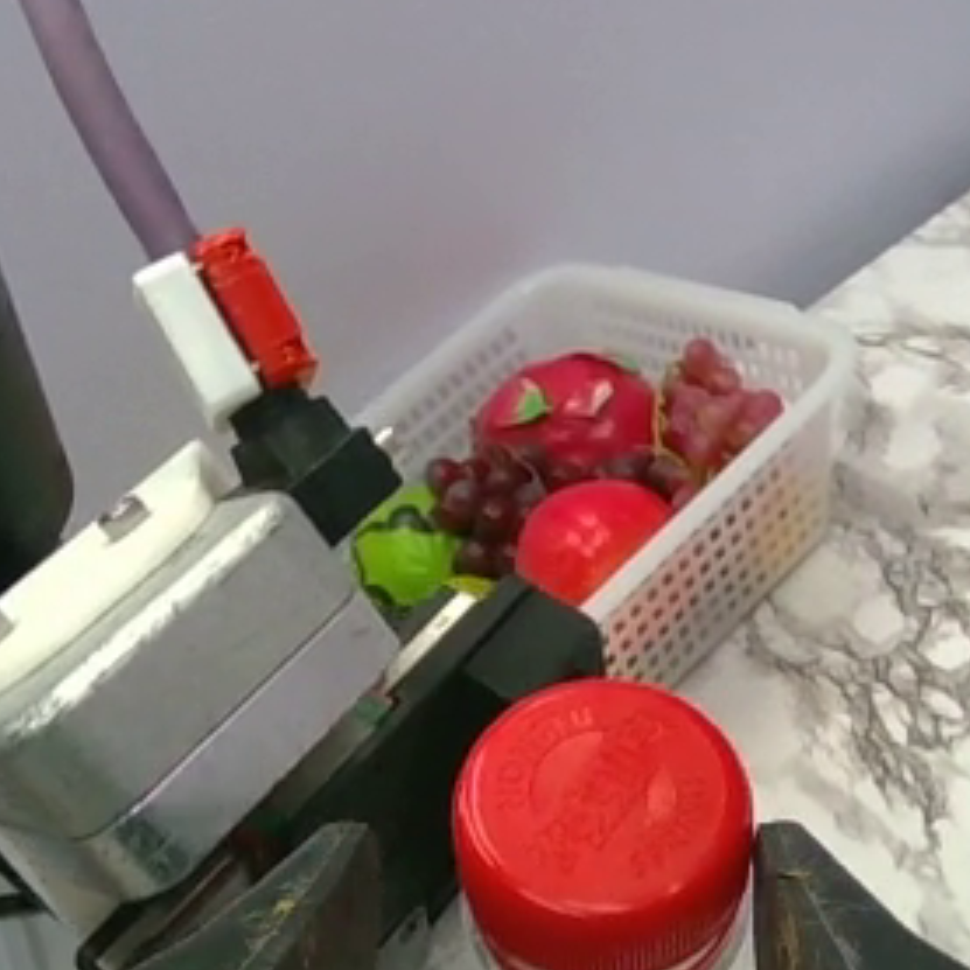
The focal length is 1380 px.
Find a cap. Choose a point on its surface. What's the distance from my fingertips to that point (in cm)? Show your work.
Where the fingertips would meet: pixel (562, 858), depth ≈ 14.9 cm
Cap: pixel (604, 828), depth ≈ 13.8 cm
Forward = object depth - fingertip depth = 13.8 - 14.9 = -1.1 cm
Right of the fingertips ≈ 0.5 cm
Down from the fingertips ≈ -0.4 cm
Distance = sqrt(forward^2 + right^2 + down^2) = sqrt((-1.1)^2 + 0.5^2 + (-0.4)^2) = 1.3 cm
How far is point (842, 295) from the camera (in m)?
0.853
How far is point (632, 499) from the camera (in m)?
0.622
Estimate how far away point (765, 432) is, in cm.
60.2
